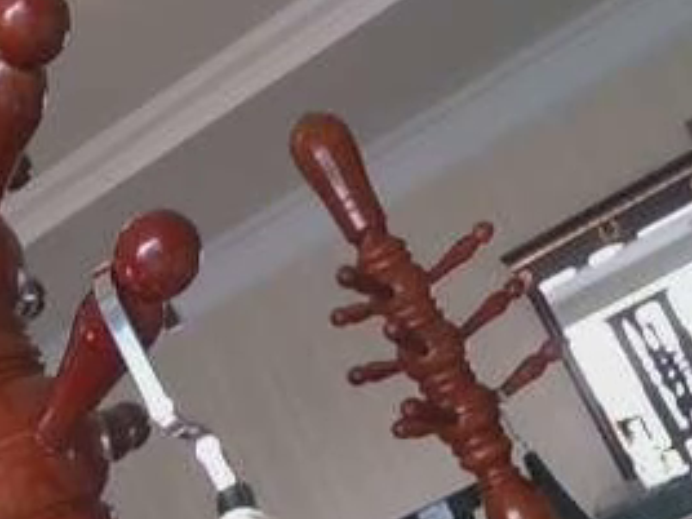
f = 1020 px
Pixel (435, 468) appears at a camera distance of 12.0 ft.
Pixel (654, 406) appears at a camera distance of 11.1 ft.
Pixel (633, 473) appears at a camera distance of 11.1 ft.
Pixel (267, 143) appears at a camera distance of 10.9 ft.
